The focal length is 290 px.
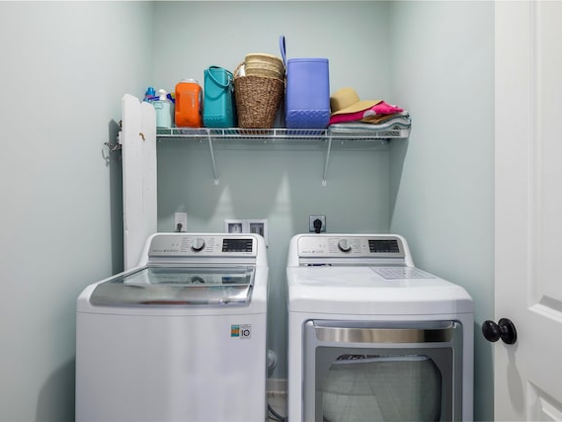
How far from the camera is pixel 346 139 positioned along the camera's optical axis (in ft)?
6.28

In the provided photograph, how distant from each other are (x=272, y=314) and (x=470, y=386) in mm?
1204

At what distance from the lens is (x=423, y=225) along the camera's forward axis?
4.91 feet

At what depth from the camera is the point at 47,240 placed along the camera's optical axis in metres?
1.08

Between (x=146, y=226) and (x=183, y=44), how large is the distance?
4.15 ft

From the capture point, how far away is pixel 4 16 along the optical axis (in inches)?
35.8

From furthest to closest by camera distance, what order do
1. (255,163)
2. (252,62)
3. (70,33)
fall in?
(255,163) > (252,62) > (70,33)

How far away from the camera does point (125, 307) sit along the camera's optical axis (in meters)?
0.98

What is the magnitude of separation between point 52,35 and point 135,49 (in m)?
0.71

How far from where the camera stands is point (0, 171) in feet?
2.94

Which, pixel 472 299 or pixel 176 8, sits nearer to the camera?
pixel 472 299

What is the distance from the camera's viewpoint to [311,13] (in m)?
1.98

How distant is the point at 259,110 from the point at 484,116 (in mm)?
1013

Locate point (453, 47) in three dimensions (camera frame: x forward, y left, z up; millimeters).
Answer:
(1207, -715, 674)

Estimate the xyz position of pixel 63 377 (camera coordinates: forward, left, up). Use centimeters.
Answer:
(118, 88, -67)

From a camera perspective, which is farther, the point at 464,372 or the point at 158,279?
the point at 158,279

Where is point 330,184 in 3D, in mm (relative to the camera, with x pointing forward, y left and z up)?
(1972, -334, 180)

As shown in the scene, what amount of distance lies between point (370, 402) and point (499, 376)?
1.34ft

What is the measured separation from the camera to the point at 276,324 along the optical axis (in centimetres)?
195

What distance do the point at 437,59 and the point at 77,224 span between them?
1756 mm

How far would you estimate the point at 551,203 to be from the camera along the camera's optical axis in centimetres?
65

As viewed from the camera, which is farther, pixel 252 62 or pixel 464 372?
pixel 252 62

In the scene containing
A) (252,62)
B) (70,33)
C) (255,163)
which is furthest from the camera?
(255,163)
